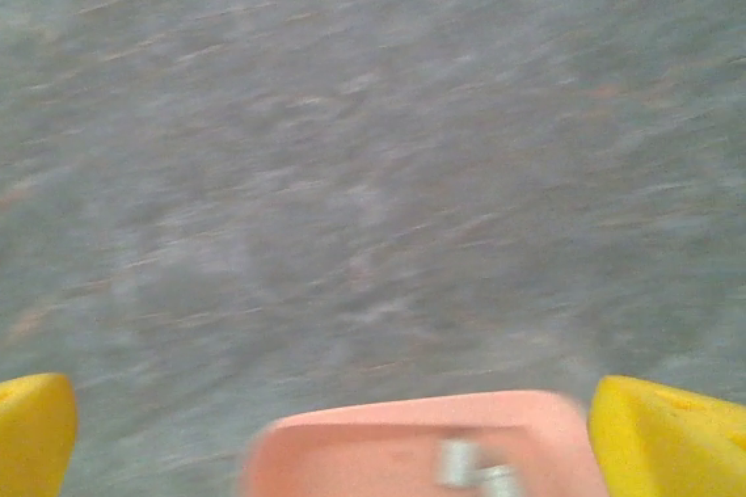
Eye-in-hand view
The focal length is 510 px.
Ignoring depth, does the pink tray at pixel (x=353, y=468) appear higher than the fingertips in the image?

no

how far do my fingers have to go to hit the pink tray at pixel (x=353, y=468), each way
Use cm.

right: 0.9 / down: 12.6 / forward: 8.1

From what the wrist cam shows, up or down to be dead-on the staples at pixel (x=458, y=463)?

down

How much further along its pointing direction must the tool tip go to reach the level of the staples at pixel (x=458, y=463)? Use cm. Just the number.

7.6

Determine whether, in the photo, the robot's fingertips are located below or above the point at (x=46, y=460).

above

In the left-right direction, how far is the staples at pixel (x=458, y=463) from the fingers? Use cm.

right: 5.2

